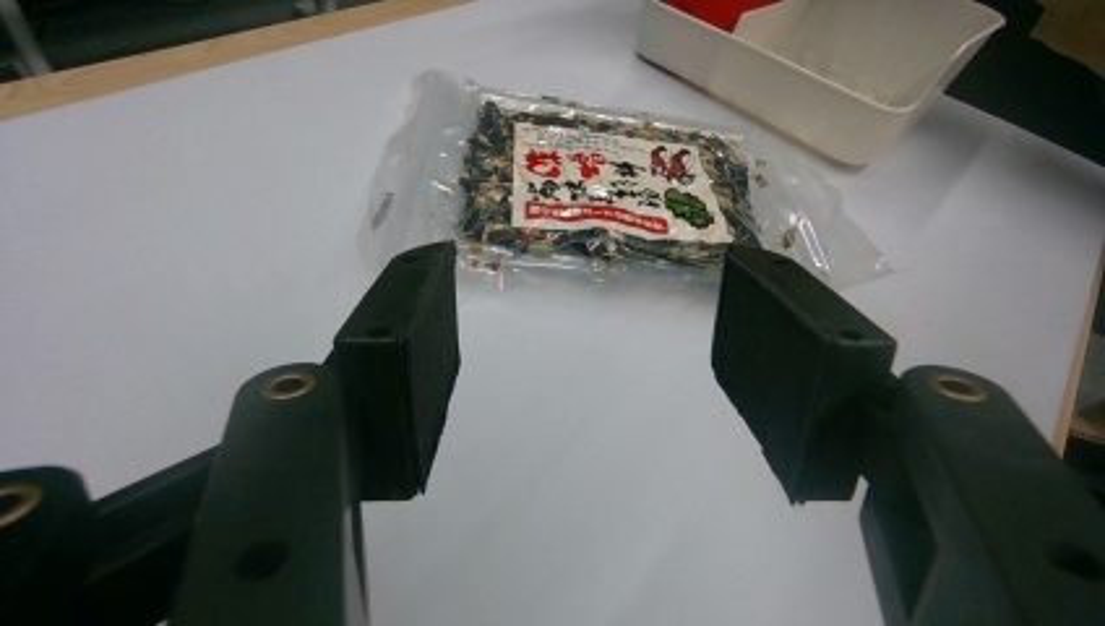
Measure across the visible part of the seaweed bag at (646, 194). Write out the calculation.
Actual span ≈ 27.4 cm
Edges: (383, 162), (849, 220)
Apparent span = sqrt((849 - 383)^2 + (220 - 162)^2) = 470 px
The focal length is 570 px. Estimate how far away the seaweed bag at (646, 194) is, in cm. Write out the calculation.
Depth = focal length * actual span / apparent span = 570 * 27.4 / 470 = 33.2 cm
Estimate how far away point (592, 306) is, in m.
0.281
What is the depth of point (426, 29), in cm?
44.9
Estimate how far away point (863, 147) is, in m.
0.392
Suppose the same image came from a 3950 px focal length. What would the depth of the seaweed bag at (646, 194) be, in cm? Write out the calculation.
Depth = focal length * actual span / apparent span = 3950 * 27.4 / 470 = 230.3 cm
